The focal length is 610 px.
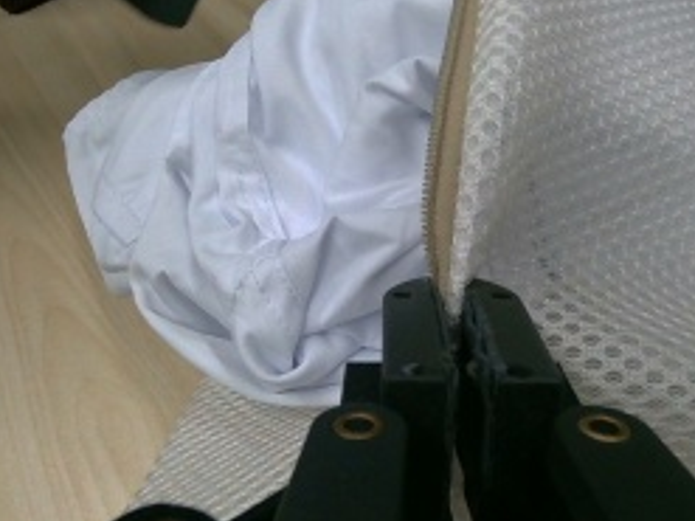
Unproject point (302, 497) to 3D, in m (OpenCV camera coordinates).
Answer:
(-0.004, 0.023, 0.058)

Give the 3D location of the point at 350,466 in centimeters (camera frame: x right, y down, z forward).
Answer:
(0.0, 2.1, 6.2)

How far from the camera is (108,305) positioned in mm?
221

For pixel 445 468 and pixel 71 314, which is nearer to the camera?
pixel 445 468

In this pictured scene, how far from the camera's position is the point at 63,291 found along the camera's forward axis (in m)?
0.229

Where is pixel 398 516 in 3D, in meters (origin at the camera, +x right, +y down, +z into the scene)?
(0.005, 0.023, 0.055)

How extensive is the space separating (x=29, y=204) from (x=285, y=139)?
0.476 ft

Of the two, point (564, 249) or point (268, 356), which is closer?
point (564, 249)

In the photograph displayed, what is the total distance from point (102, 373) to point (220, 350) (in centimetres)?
5.4

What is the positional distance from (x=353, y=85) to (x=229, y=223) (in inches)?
2.01

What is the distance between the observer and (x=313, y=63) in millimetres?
171

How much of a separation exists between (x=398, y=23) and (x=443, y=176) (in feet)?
0.240

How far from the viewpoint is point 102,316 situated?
218 millimetres

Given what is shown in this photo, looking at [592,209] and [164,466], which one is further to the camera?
[164,466]

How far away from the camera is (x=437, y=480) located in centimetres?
7.5

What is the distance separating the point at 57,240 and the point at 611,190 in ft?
0.664

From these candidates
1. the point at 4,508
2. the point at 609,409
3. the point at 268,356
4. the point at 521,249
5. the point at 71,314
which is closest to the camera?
the point at 609,409

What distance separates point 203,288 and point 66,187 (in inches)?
4.95

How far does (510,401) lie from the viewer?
71 mm

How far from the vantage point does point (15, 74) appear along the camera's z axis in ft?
1.064

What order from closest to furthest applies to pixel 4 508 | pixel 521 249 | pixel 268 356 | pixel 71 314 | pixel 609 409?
pixel 609 409, pixel 521 249, pixel 268 356, pixel 4 508, pixel 71 314

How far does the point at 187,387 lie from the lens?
195 millimetres

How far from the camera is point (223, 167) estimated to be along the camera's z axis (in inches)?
7.02
